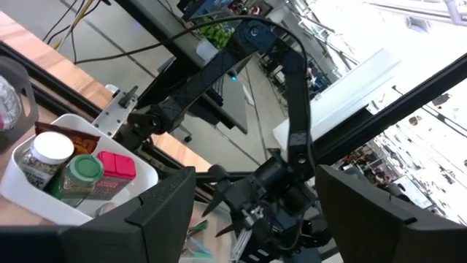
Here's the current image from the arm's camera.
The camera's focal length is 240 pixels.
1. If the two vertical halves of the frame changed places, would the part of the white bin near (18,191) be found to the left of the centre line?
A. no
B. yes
A
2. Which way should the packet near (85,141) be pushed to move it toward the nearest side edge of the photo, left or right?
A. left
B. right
A
